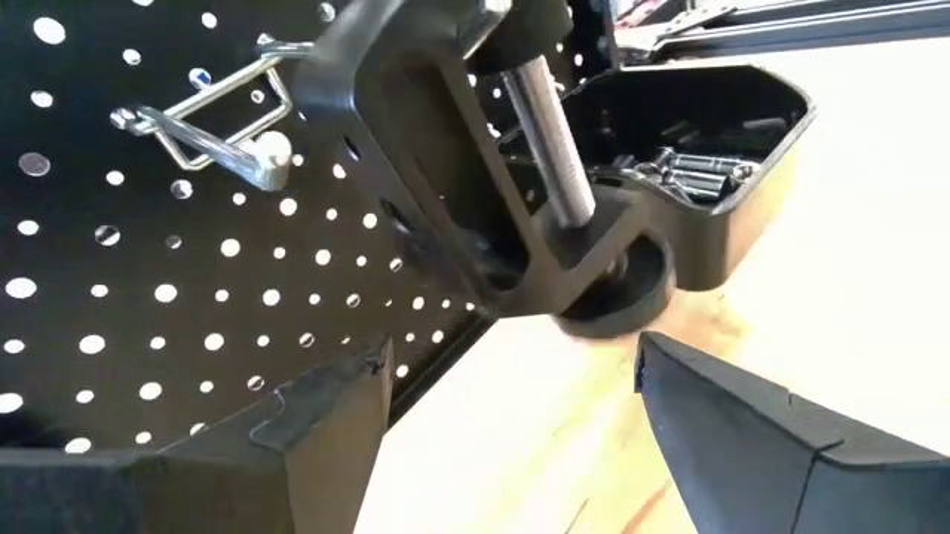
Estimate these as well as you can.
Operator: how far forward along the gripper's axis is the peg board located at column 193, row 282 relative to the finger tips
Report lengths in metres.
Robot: 0.058 metres.
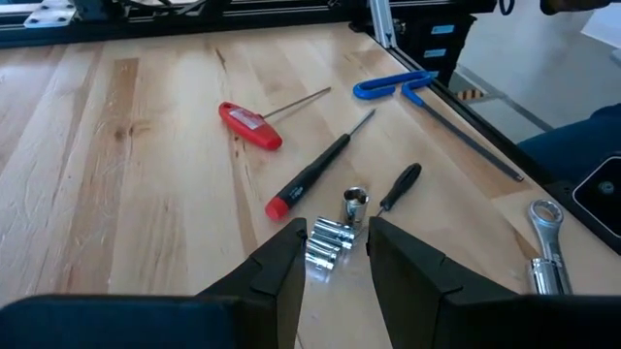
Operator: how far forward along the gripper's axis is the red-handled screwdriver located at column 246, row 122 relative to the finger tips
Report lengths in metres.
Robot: 0.176 metres.
